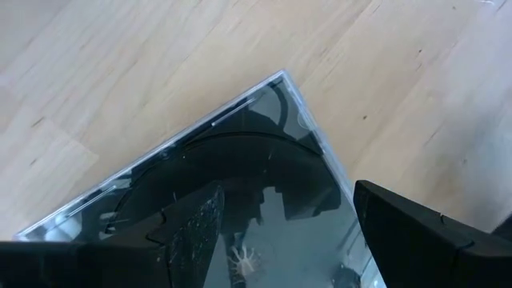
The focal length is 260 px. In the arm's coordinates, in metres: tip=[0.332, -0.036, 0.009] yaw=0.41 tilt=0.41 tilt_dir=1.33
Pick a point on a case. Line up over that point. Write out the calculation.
Case: pixel (241, 169)
Going straight down, the gripper lands at: (272, 186)
Offset right in the image ≈ -0.016 m
Offset up in the image ≈ 0.009 m
Image right, in the arm's axes = (cos(yaw), sin(yaw)) = (cos(0.41), sin(0.41)) = (0.917, 0.399)
Image up, in the arm's axes = (-sin(yaw), cos(yaw)) = (-0.399, 0.917)
Move = offset right * image right + offset up * image up = -0.016 * (0.917, 0.399) + 0.009 * (-0.399, 0.917) = (-0.018, 0.002) m
Target = tip + move = (0.332, -0.036) + (-0.018, 0.002) = (0.314, -0.034) m
Length of the move = sqrt((-0.018)^2 + 0.002^2) = 0.018 m
Lined up already (within 0.02 m)? 0.018 < 0.02, so yes
